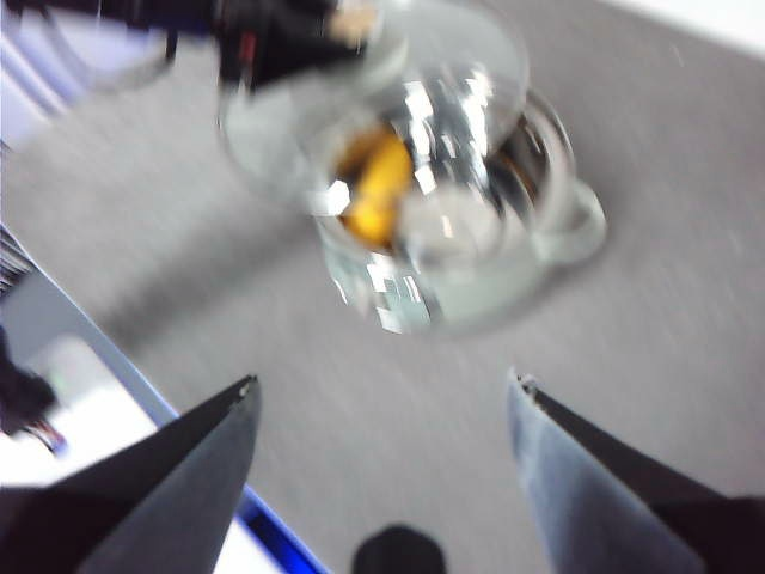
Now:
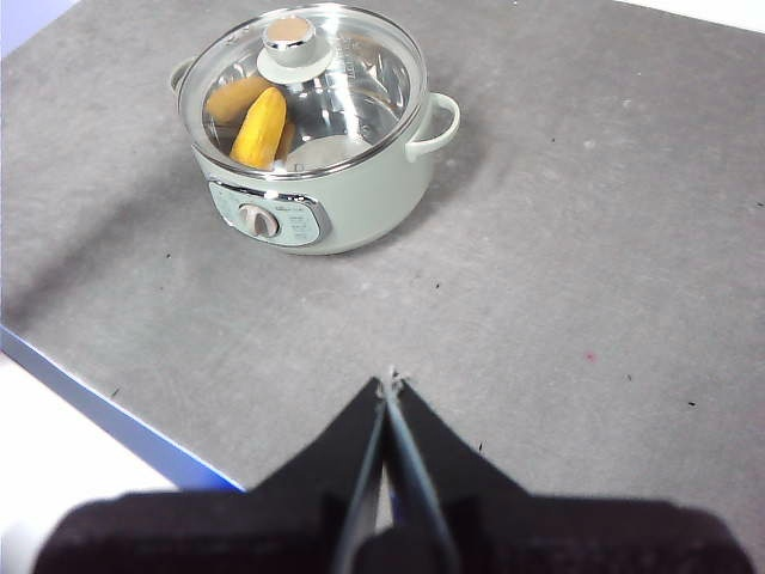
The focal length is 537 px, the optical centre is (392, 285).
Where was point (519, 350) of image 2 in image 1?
hidden
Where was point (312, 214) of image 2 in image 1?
[425, 305]
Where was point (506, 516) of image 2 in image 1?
on the gripper
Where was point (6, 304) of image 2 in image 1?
[118, 321]
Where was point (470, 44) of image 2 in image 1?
[617, 99]
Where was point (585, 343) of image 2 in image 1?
hidden
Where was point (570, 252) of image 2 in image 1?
[696, 375]
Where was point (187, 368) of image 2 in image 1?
[276, 423]
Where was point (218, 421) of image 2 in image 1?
[299, 487]
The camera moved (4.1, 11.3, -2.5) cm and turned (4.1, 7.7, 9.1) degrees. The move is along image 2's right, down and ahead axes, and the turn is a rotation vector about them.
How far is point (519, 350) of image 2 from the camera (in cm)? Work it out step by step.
In image 1: hidden, so can't triangulate
Depth ≈ 50.4 cm
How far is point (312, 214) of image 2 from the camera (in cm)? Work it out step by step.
In image 1: (425, 305)
Lens distortion: small
Corrected for the turn = (425, 305) rotated by (-4.1, -7.7, -9.1) degrees = (359, 344)
Shift in y = 344 - 214 = 130 px
Pixels from centre = 344 - 285 = 59 px
Depth = (focal length × move down - pixels from centre × move ahead) / shift = (537 × 11.3 - 59 × (-2.5)) / 130 = (6068.1 - (-147.5)) / 130 = 6215.6 / 130 = 47.8 cm
